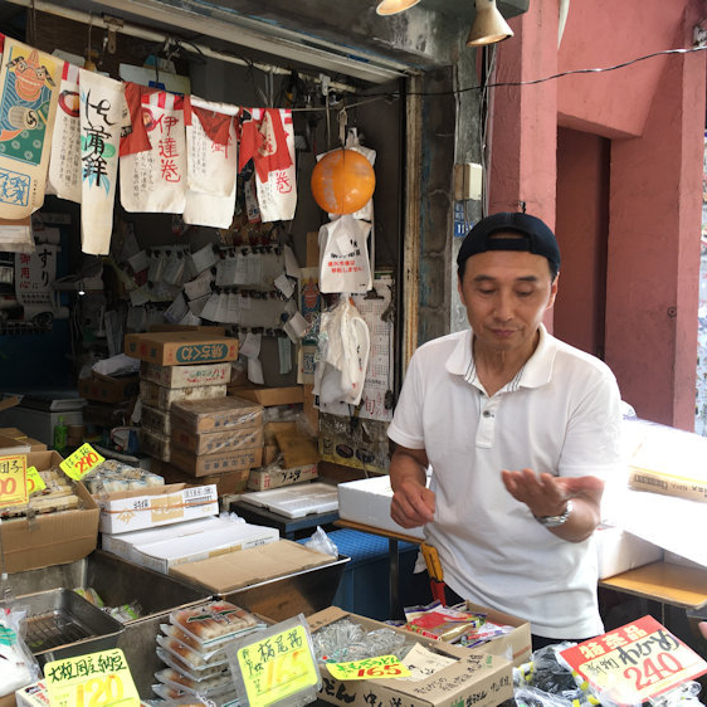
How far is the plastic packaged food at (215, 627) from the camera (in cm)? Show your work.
Endpoints: (167, 634), (246, 611)
Actual span ≈ 23.1 cm
Span in pixels = √((246 − 167)² + (634 − 611)²) = 82 px
Focal length ≈ 750 px
Distance from the camera = focal length × actual span ÷ span in pixels = 750 × 23.1 ÷ 82 = 211.3 cm
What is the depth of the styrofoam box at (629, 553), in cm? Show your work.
Endpoints: (596, 553), (663, 553)
Actual span ≈ 26.0 cm
Span in pixels = 663 − 596 = 67 px
Distance from the camera = focal length × actual span ÷ span in pixels = 750 × 26.0 ÷ 67 = 291.0 cm
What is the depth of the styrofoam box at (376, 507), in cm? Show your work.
Endpoints: (338, 508), (423, 528)
Actual span ≈ 39.1 cm
Span in pixels = √((423 − 338)² + (528 − 508)²) = 87 px
Distance from the camera = focal length × actual span ÷ span in pixels = 750 × 39.1 ÷ 87 = 337.1 cm
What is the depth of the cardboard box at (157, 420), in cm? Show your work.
Endpoints: (143, 405), (168, 436)
Actual span ≈ 30.9 cm
Span in pixels = √((168 − 143)² + (436 − 405)²) = 40 px
Distance from the camera = focal length × actual span ÷ span in pixels = 750 × 30.9 ÷ 40 = 579.4 cm
